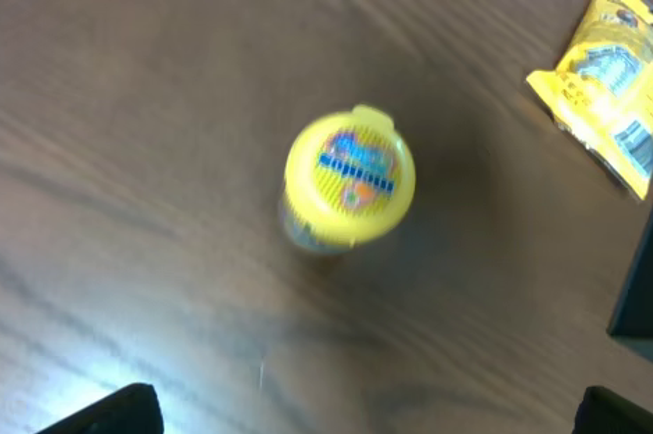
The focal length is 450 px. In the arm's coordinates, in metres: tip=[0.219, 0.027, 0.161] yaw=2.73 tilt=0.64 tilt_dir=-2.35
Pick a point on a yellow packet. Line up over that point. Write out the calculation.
Yellow packet: at (625, 78)
Spot straight below the gripper: (286, 347)
Error right in the picture ~ 0.203 m
Error up in the picture ~ 0.168 m
Picture right, in the arm's axes = (cos(yaw), sin(yaw)) = (cos(2.73), sin(2.73)) = (-0.916, 0.400)
Picture up, in the arm's axes = (-sin(yaw), cos(yaw)) = (-0.400, -0.916)
Move = error right * picture right + error up * picture up = 0.203 * (-0.916, 0.400) + 0.168 * (-0.400, -0.916) = (-0.253, -0.073) m
New position = tip + move = (0.219, 0.027) + (-0.253, -0.073) = (-0.034, -0.046) m
Length of the move = sqrt((-0.253)**2 + (-0.073)**2) = 0.263 m
Lined up to begin with (within 0.02 m)? 0.263 >= 0.02, so no
